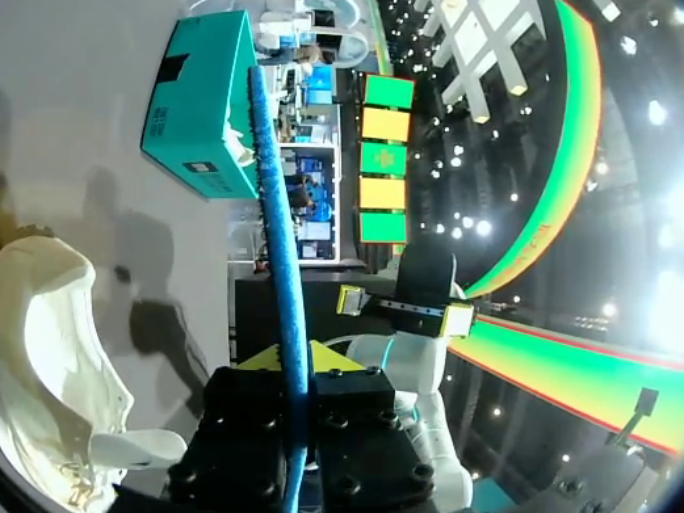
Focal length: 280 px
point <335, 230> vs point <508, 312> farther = point <335, 230>
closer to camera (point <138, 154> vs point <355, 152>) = point <138, 154>
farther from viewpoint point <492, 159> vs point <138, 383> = point <492, 159>
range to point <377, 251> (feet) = 23.2
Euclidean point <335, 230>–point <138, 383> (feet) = 21.1
